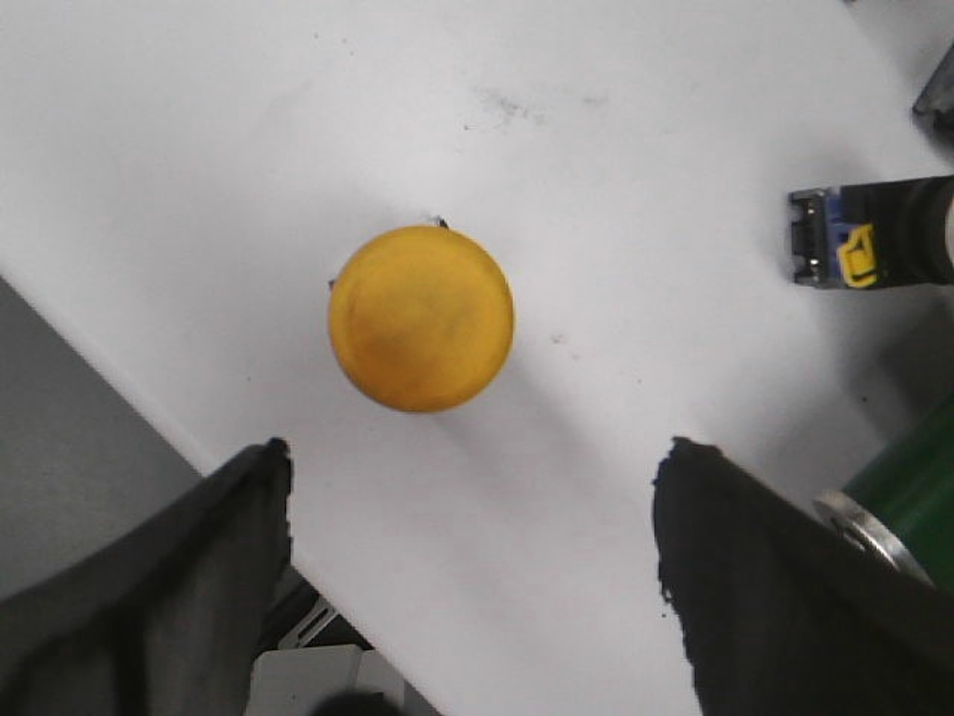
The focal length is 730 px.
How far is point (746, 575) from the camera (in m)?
0.091
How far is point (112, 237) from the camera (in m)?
0.209
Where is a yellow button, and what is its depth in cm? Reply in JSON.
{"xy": [422, 305], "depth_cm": 14.7}
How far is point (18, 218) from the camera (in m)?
0.206
